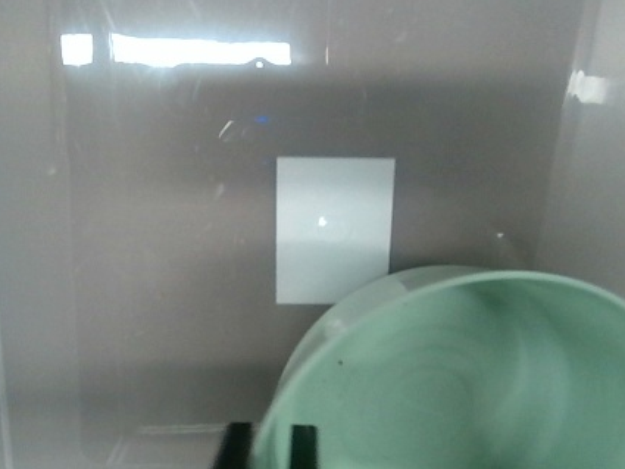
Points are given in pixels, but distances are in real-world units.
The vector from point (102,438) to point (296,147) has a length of 11.7 centimeters.
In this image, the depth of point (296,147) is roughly 17.1 centimeters.
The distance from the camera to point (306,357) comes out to 14.5 centimeters.
